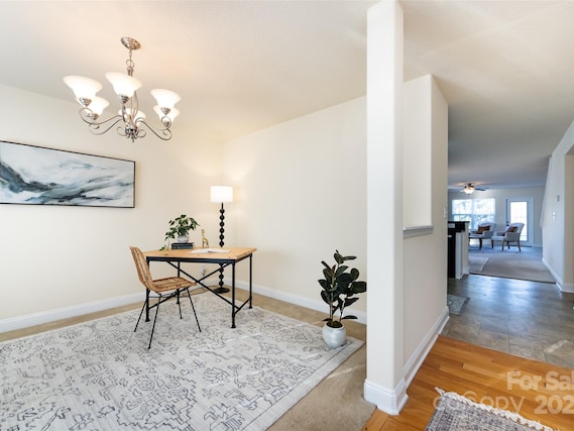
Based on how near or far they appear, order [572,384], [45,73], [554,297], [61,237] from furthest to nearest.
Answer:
[554,297] > [61,237] > [45,73] > [572,384]

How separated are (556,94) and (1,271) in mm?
5665

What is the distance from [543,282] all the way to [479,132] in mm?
2837

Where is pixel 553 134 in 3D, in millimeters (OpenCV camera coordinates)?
(3934, -1190, 3813)

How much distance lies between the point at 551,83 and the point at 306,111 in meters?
2.29

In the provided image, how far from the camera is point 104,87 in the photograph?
2550mm

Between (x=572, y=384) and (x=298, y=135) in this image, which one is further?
(x=298, y=135)

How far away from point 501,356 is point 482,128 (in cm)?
295

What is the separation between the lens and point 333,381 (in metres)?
1.74

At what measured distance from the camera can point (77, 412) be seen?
1456 millimetres

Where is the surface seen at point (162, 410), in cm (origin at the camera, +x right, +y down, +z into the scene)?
(-70, 110, 146)

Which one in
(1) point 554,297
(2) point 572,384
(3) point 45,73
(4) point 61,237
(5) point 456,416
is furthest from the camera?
(1) point 554,297

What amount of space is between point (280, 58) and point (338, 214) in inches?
63.7

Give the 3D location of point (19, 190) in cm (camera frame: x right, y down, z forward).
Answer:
(-262, -25, 256)

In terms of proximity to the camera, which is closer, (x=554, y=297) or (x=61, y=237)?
(x=61, y=237)

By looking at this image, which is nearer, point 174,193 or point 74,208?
point 74,208

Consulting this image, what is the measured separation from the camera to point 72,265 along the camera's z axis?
287 cm

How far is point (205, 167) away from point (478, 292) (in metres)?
4.51

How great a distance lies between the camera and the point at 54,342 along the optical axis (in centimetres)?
224

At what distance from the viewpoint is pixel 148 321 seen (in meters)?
2.70

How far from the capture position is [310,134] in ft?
10.3

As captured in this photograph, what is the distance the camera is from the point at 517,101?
2725mm

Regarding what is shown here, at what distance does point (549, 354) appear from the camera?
2096 mm
